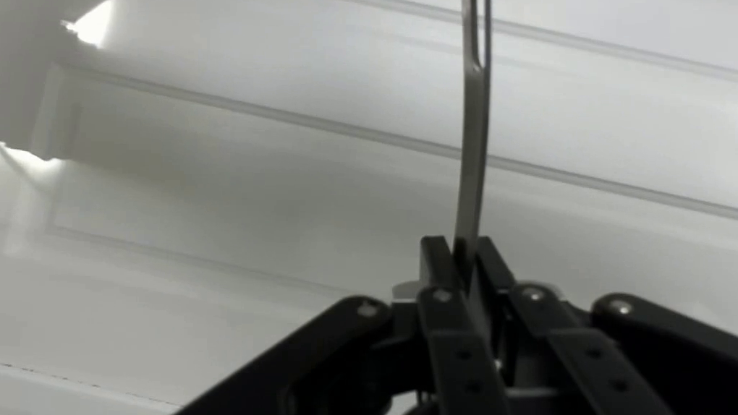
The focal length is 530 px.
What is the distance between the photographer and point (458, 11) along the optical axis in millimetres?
572

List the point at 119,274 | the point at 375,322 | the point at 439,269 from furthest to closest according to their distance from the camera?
the point at 119,274 > the point at 439,269 > the point at 375,322

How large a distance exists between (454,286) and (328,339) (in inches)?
1.56

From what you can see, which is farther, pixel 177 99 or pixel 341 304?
pixel 177 99

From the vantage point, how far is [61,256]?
56.2 centimetres

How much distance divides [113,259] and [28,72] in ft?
0.737

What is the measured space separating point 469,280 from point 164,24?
0.534 meters

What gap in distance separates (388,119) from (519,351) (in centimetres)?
46.6

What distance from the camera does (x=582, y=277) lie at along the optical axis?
1.868ft

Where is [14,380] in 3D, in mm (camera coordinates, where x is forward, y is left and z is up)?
(546, 369, -180)

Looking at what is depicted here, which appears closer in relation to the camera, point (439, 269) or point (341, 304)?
point (341, 304)

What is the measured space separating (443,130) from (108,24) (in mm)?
381

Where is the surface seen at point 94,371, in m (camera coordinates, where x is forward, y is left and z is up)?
(0.552, 0.288, -0.173)

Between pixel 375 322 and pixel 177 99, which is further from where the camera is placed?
pixel 177 99

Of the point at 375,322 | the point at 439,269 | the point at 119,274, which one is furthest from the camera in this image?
the point at 119,274

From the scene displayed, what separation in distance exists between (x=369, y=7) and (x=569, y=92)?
23.3cm

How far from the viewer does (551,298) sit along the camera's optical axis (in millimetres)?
128

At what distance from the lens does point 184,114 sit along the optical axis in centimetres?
57.1

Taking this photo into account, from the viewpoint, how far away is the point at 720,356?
103 millimetres

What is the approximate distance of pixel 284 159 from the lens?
0.570 metres

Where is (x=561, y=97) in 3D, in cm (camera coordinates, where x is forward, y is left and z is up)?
(57.1, -20.5, 11.7)

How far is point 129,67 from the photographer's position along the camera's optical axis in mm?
572

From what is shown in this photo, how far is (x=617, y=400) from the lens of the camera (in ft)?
0.278
